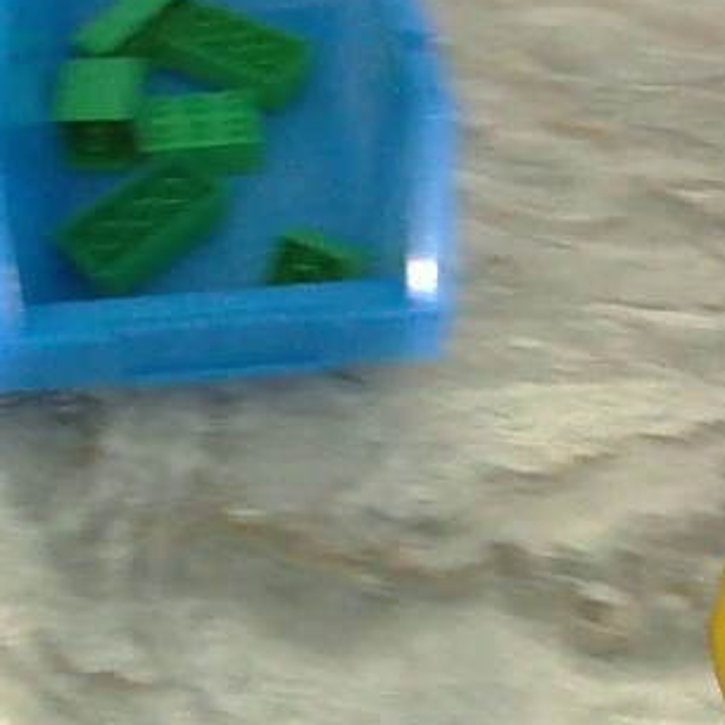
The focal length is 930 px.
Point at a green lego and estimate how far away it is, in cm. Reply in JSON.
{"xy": [139, 229], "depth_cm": 36.7}
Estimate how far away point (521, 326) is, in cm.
36.4
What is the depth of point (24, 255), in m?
0.321
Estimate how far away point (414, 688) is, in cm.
28.6
